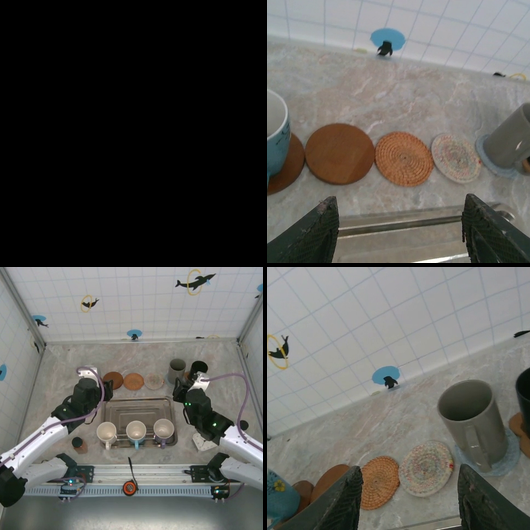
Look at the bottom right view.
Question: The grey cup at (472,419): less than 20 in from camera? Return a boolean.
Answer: True

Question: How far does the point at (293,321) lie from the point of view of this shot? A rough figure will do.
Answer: Approx. 22 in

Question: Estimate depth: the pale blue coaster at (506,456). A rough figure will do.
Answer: Approx. 13 in

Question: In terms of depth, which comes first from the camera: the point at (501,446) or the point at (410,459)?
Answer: The point at (501,446)

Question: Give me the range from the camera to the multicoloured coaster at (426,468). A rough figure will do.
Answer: Approx. 15 in

